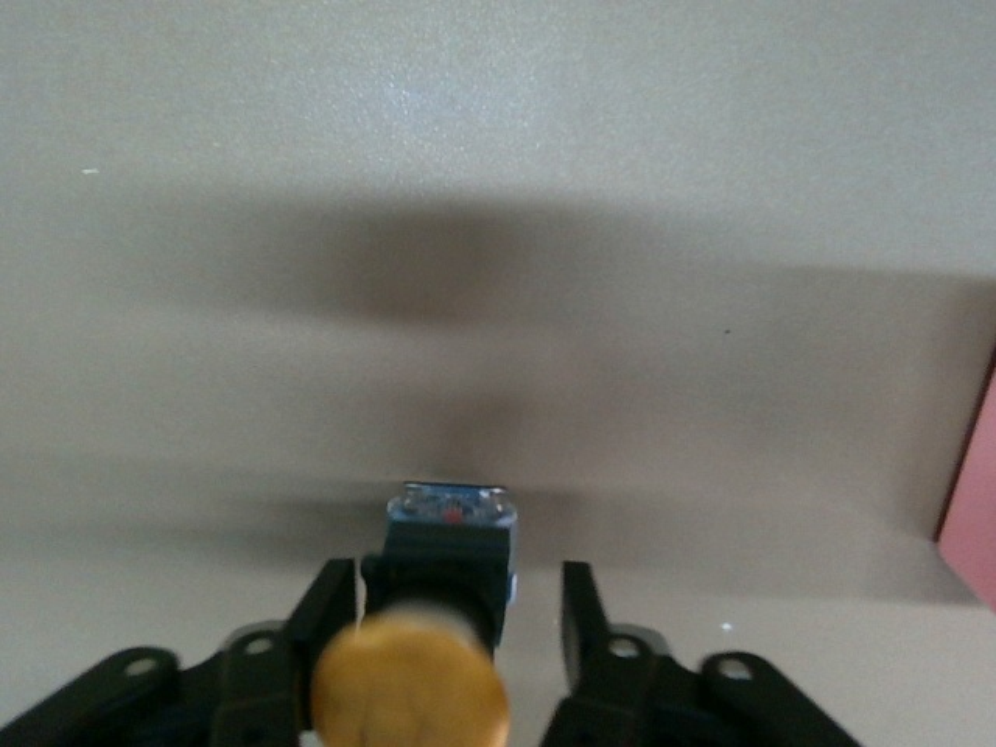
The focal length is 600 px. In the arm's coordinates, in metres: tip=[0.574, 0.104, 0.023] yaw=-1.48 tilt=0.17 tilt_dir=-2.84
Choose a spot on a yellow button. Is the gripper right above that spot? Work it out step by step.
Yellow button: at (413, 685)
Where the gripper would land: (463, 538)
Gap right in the picture ≈ -0.009 m
Gap up in the picture ≈ 0.014 m (as if seen from straight overhead; perspective puts the point's pixel below the landing spot)
Picture right, in the arm's axes = (cos(yaw), sin(yaw)) = (cos(-1.48), sin(-1.48)) = (0.091, -0.996)
Picture up, in the arm's axes = (-sin(yaw), cos(yaw)) = (0.996, 0.091)
Move = gap right · picture right + gap up · picture up = -0.009 · (0.091, -0.996) + 0.014 · (0.996, 0.091) = (0.013, 0.010) m
Target = tip + move = (0.574, 0.104) + (0.013, 0.010) = (0.587, 0.114) m
Length of the move = √(0.013² + 0.010²) = 0.016 m
Lined up (within 0.02 m)? 0.016 < 0.02, so yes
